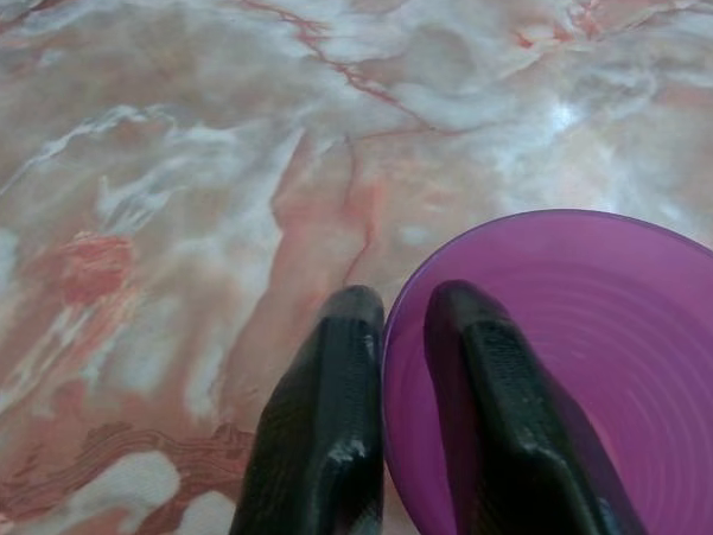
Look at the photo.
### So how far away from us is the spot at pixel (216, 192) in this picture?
approx. 238 millimeters

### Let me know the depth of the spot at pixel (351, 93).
approx. 272 millimeters

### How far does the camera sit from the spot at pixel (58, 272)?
approx. 220 millimeters

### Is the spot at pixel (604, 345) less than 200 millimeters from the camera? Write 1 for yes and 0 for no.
1

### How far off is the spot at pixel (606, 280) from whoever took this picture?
approx. 121 millimeters

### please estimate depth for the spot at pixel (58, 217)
approx. 240 millimeters

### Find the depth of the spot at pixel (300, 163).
approx. 243 millimeters

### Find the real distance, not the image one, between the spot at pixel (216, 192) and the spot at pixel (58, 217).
approx. 79 millimeters

